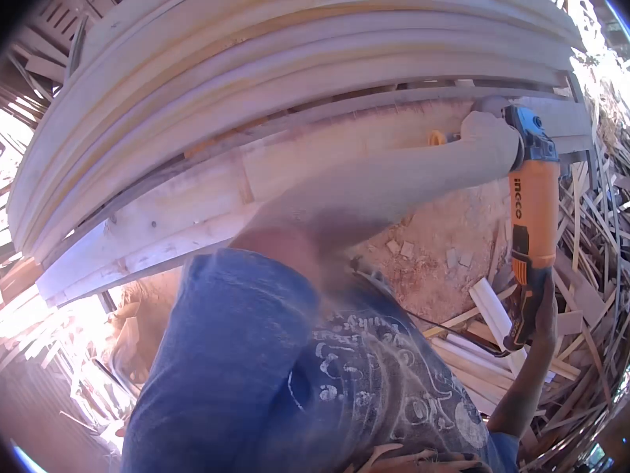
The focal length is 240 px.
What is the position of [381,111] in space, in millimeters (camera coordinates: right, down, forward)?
(105, -203, 343)

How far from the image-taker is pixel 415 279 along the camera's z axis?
4.424 ft

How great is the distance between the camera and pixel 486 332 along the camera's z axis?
4.024 feet

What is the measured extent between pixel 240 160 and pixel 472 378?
1.860 m

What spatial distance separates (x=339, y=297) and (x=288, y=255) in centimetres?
18.5

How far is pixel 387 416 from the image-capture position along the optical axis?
0.453ft

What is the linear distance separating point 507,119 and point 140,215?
0.685m

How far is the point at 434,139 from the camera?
257mm

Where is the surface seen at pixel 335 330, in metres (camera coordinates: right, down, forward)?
(0.021, 0.097, 0.237)

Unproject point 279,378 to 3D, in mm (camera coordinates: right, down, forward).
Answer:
(-23, 87, 129)

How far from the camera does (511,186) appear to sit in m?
0.288

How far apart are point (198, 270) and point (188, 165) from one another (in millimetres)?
380

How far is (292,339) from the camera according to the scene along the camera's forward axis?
143 millimetres

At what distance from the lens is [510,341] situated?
1.051ft

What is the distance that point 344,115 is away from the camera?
35.0 centimetres

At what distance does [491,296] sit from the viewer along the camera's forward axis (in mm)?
1206
